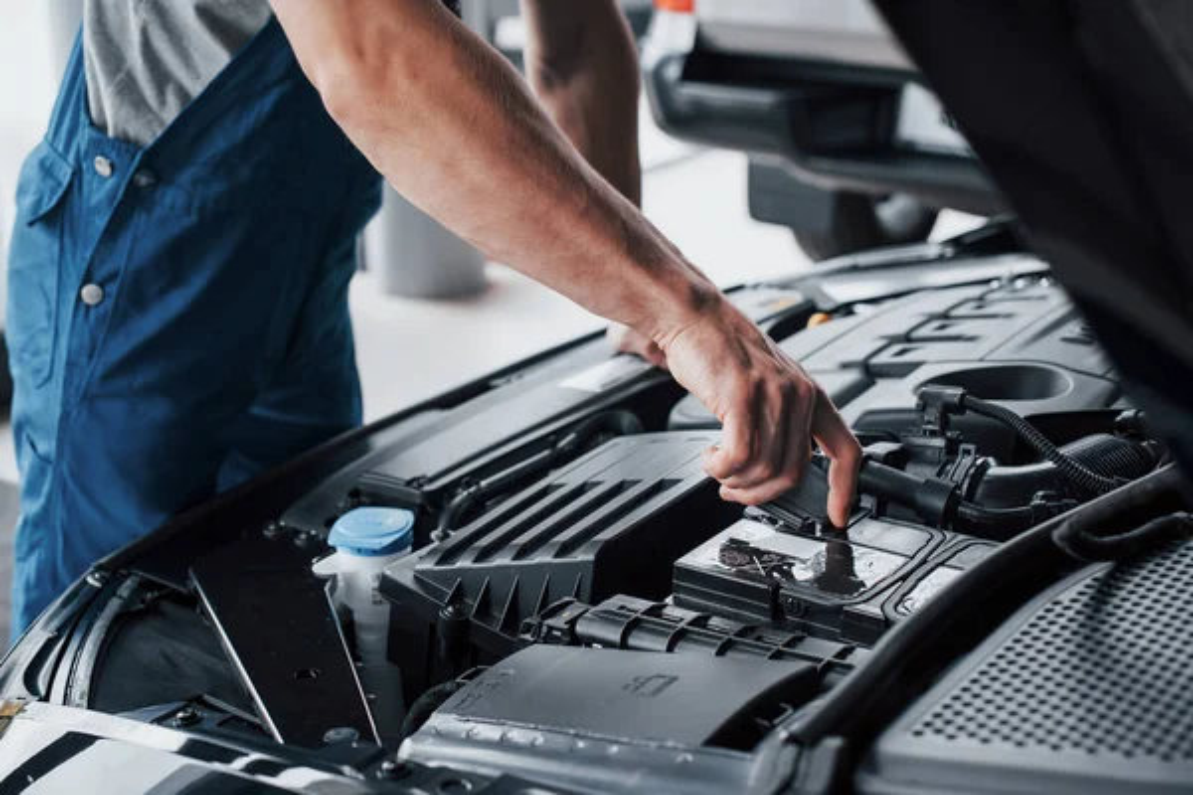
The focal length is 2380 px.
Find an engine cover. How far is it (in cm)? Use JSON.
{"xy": [953, 350], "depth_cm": 252.5}
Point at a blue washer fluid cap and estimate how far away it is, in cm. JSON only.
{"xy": [372, 531], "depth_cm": 220.0}
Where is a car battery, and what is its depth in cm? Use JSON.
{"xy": [822, 575], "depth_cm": 199.4}
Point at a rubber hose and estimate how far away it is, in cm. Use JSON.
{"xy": [1050, 476], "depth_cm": 212.8}
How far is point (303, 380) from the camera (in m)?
2.698
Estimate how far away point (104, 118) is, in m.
2.425
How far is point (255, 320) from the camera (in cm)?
247.7
